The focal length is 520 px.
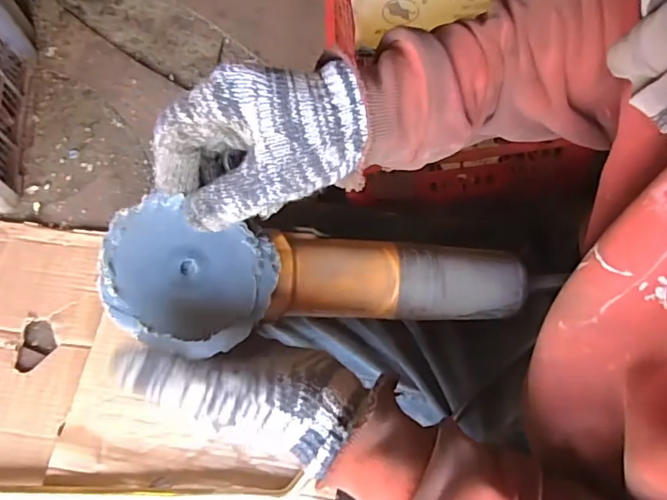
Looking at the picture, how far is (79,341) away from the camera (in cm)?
66.4

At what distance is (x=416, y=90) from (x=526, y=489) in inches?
9.06

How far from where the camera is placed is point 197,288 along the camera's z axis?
1.055 ft

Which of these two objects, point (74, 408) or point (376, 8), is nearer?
point (74, 408)

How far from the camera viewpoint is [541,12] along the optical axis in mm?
321

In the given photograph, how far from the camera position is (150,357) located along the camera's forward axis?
0.276 metres

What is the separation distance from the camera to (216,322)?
32.0 centimetres

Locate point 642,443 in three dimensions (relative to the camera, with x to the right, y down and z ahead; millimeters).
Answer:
(154, 96, 258)

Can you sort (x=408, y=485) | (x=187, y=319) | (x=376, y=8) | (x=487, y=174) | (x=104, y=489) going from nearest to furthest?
(x=408, y=485) → (x=187, y=319) → (x=104, y=489) → (x=487, y=174) → (x=376, y=8)

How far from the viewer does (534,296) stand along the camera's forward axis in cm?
40.8

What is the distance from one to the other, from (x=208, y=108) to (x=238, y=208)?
59mm

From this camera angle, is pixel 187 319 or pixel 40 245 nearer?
pixel 187 319

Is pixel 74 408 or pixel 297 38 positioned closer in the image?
pixel 74 408

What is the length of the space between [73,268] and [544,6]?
25.45 inches

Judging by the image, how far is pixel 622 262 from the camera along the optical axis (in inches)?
11.15

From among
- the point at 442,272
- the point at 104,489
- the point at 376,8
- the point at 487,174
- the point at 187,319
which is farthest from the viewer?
the point at 376,8

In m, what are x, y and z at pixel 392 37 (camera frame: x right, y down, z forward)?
(0.038, -0.135, 0.329)

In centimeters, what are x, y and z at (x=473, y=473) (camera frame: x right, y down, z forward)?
(7.5, 11.9, 27.6)

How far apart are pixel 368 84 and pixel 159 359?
0.189 metres

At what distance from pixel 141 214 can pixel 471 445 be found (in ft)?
0.772

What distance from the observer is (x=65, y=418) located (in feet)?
2.015

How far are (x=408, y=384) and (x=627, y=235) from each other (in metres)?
0.215

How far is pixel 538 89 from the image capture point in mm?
337
